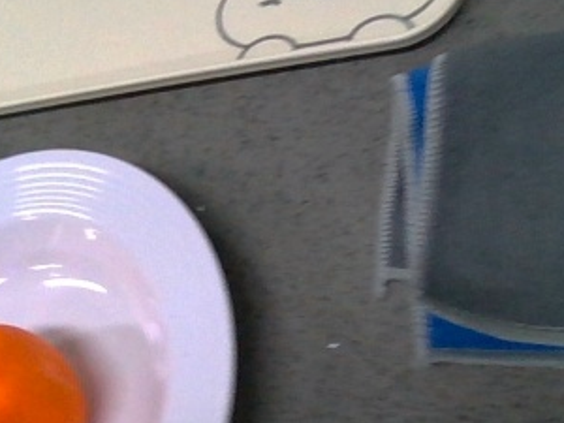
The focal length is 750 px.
The depth of the spot at pixel (367, 299) is 12 inches.
The depth of the spot at pixel (266, 341) is 12 inches.
The depth of the spot at pixel (162, 31) is 16 inches.
The depth of the spot at pixel (53, 305) is 14 inches.
The depth of the spot at pixel (429, 6) is 14 inches.
The depth of the spot at pixel (6, 130) is 17 inches.
From the viewpoint of this photo, the spot at pixel (266, 373) is 12 inches away.
